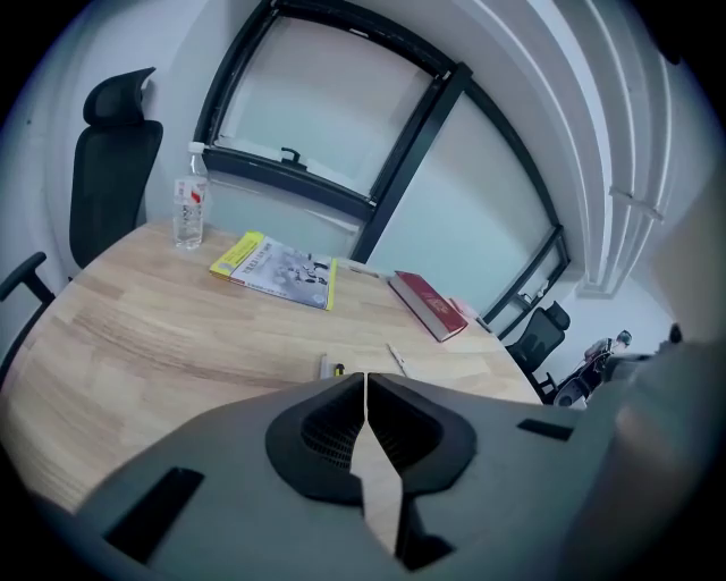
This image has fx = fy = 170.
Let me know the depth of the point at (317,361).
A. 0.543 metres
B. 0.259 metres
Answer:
B.
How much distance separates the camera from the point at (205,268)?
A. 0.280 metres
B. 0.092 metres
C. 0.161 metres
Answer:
A.
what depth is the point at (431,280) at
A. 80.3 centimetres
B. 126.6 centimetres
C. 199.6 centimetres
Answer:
B.
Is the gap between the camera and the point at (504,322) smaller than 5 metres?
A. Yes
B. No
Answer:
A.
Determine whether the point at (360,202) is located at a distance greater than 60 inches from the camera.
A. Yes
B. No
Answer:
B.
